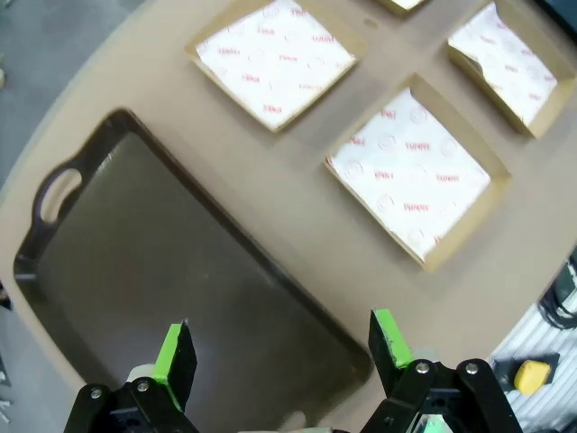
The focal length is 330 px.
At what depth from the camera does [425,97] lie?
0.967ft

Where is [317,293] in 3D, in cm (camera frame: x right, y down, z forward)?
(2.9, 7.1, 31.4)

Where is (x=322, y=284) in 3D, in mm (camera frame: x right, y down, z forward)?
(34, 62, 313)

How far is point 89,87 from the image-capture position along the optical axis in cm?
34.5

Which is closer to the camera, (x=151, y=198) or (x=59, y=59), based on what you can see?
(x=151, y=198)

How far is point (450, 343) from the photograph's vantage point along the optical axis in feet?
0.98

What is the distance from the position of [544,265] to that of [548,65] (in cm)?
25.3

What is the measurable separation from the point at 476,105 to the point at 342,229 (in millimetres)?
203

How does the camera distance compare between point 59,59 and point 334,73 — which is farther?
point 59,59

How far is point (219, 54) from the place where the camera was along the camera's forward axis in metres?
0.32

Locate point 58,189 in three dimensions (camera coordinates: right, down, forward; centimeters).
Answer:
(-29.1, -3.9, 34.1)

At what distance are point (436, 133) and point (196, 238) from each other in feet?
0.88

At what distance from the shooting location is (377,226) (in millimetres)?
308

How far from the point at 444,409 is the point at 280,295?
0.771 ft

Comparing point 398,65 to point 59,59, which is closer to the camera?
point 398,65

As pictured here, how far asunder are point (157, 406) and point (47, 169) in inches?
16.18

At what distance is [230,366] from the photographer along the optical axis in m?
0.32

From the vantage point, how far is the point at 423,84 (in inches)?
11.12

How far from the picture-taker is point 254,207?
32.0 centimetres

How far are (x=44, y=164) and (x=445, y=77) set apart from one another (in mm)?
508

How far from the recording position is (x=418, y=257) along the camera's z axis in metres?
0.29
